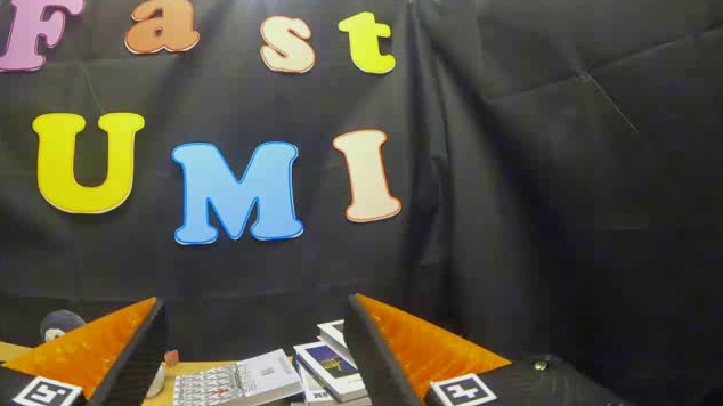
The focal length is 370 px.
Q: So how far away from us is the spot at (463, 245) in this picture, in centimetres? Roughly is fine. Spell it out.
A: One hundred eight centimetres
Q: checking depth order, the spot at (153, 291) or the spot at (413, 61) nearer the camera?
A: The spot at (153, 291)
Q: Estimate the camera's range to the spot at (59, 168). [centimetres] Roughly is fine. Spell it out.
A: Seventy-eight centimetres
Q: Find the distance between the spot at (379, 172) and the camera. [centimetres] Roughly is fine. Spell it out.
A: One hundred sixteen centimetres
Q: From the camera, how far is the spot at (514, 92), in centimetres? Roughly is fine. Spell it out.
A: Ninety-one centimetres
Q: Distance, the spot at (379, 172) to the spot at (153, 291), in centimetres? Roughly is fine. Spell it out.
A: Seventy-seven centimetres
